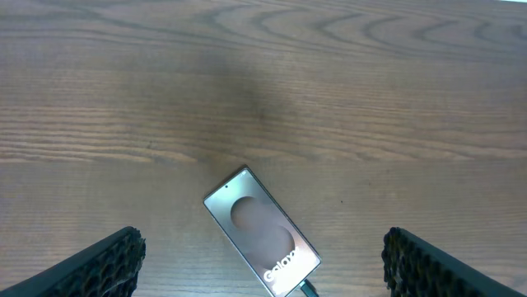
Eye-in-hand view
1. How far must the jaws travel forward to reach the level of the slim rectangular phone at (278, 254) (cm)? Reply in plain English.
Looks like 18.1 centimeters.
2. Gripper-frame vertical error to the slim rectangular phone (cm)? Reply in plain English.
Roughly 20.4 centimeters down.
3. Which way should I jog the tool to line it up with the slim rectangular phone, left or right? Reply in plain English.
Right, no doubt.
